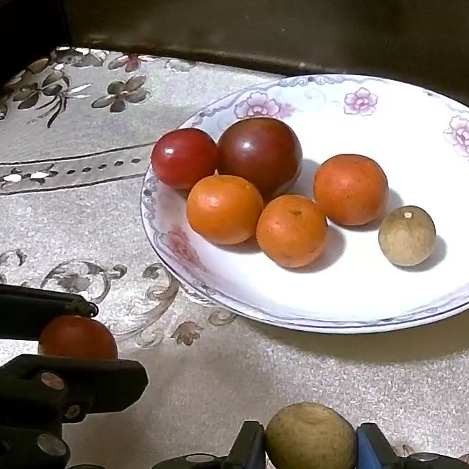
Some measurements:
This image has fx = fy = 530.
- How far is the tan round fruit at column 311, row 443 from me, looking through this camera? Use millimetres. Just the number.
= 133
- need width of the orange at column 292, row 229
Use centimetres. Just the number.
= 3
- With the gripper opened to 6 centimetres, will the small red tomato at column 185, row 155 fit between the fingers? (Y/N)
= Y
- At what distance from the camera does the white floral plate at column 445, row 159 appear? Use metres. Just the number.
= 0.27
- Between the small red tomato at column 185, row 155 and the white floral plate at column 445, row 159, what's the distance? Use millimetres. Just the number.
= 137
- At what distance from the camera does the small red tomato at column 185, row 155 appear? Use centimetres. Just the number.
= 22
